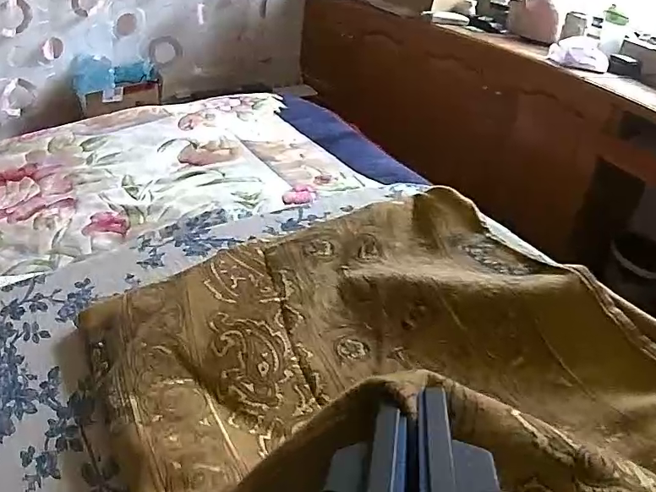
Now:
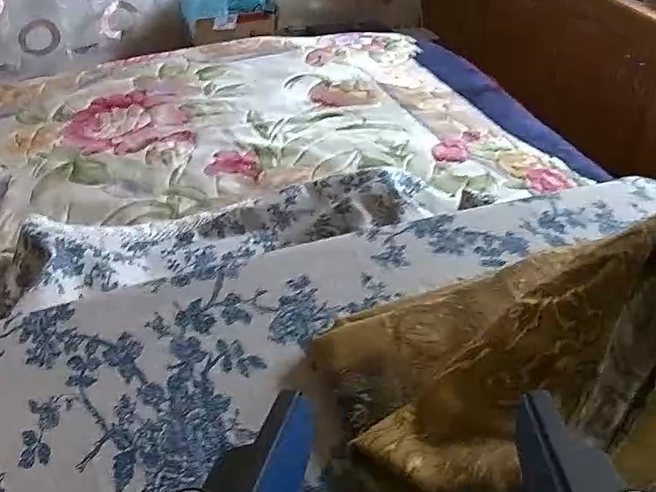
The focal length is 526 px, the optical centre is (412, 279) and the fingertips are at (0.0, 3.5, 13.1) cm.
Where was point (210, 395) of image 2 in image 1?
[13, 355]
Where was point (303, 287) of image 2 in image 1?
[85, 285]
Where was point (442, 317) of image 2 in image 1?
[161, 289]
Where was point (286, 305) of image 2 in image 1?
[71, 298]
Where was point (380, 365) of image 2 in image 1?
[112, 322]
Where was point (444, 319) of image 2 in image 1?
[162, 290]
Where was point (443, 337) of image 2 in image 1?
[158, 301]
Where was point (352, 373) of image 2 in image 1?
[97, 330]
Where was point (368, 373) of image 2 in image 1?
[105, 329]
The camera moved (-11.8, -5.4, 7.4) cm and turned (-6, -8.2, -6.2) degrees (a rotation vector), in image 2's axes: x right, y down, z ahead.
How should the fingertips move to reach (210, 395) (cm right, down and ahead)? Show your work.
Same point in image 1: (13, 355)
Lens distortion: significant, but it mostly cancels in the depth
Without the rotation = (13, 355) rotated by (6, 8.2, 6.2) degrees = (120, 260)
Shift in y = 260 − 395 = -135 px
Pixels from centre = 260 − 279 = -19 px
Depth = (focal length × move down − pixels from centre × move ahead) / shift = (526 × (-5.4) − (-19) × 7.4) / (-135) = (-2840.4 − (-140.6)) / (-135) = -2699.8 / (-135) = 20.0 cm
Right of the camera ≈ -8.3 cm
Down from the camera ≈ 4.7 cm
Offset = (right, down, depth) − fingertips = (-8.3, 4.7, 20.0) − (0.0, 3.5, 13.1) = (-8.3, 1.2, 6.9) cm
Is that point where the fingertips would close? no
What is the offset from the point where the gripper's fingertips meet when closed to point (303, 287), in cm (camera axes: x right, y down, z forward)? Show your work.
Same point in image 1: (85, 285)
Lens distortion: too large to triangulate
Estimated depth ≈ 25.7 cm
Right of the camera = (x − centre x) × depth / focal length = (303 − 412) × 25.7 / 526 = -5.3 cm
Down from the camera = (y − centre y) × depth / focal length = (287 − 279) × 25.7 / 526 = 0.4 cm
Offset = (right, down, depth) − fingertips = (-5.3, 0.4, 25.7) − (0.0, 3.5, 13.1) = (-5.3, -3.1, 12.6) cm
Is that point where the fingertips would close? no
